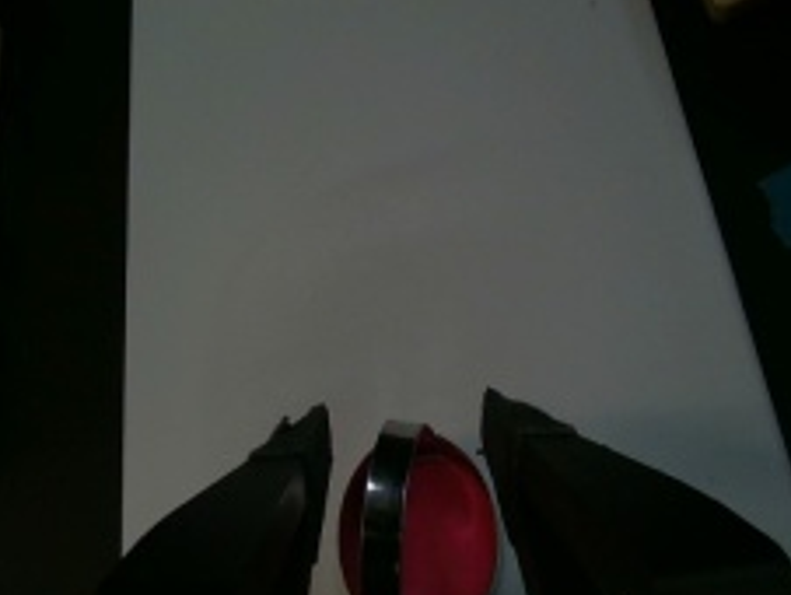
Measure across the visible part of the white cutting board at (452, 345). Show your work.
Real size ≈ 24.9 cm
Edge pixels: (126, 444), (726, 263)
Size in pixels = √((726 − 126)² + (444 − 263)²) = 627 px
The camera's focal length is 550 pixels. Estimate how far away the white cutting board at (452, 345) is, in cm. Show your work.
Depth = focal length × real size ÷ size in pixels = 550 × 24.9 ÷ 627 = 21.8 cm
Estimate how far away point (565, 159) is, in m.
0.215
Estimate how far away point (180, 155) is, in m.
0.281
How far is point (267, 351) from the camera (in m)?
0.237
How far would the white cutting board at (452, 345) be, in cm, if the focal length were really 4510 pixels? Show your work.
Depth = focal length × real size ÷ size in pixels = 4510 × 24.9 ÷ 627 = 179.1 cm
